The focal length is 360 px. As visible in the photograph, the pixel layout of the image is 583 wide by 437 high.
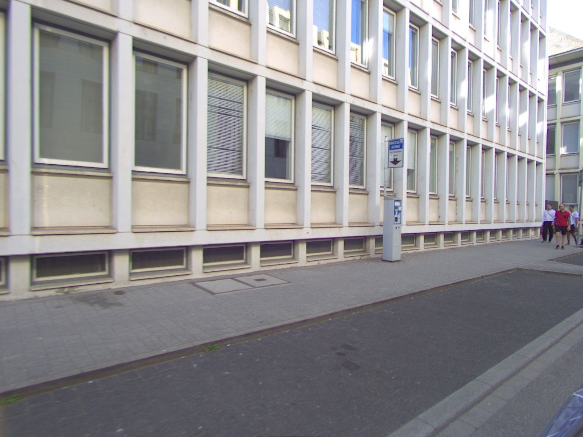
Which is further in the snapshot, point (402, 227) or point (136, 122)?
point (402, 227)

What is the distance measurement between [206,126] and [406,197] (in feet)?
21.4

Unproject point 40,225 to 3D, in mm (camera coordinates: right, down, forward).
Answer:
(-3614, 100, 5247)

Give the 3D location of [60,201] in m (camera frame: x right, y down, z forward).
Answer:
(-3.43, -0.24, 5.39)

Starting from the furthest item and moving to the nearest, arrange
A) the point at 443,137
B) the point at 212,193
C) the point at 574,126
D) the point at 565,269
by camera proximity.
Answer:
the point at 574,126
the point at 443,137
the point at 565,269
the point at 212,193

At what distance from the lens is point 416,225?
11.1 meters

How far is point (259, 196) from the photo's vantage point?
7346 mm

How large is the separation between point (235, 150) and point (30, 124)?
3.39 metres

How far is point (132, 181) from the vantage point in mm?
6005

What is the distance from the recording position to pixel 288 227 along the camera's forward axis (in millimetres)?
7866

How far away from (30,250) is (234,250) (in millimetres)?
3387

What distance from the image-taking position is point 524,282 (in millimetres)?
7750

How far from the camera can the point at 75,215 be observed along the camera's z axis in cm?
552

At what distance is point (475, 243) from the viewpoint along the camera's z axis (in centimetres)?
1398

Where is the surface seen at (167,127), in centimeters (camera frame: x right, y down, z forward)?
(-223, -158, 651)

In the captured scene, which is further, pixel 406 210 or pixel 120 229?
pixel 406 210

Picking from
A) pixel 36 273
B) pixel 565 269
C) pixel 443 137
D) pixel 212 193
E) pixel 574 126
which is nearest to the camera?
pixel 36 273

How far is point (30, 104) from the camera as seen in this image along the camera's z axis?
5.02 metres

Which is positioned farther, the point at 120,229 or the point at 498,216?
the point at 498,216

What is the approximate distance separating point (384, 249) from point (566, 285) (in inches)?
153

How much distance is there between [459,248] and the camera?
12404 mm

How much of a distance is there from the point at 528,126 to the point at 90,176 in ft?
61.9

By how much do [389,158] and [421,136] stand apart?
2.74m
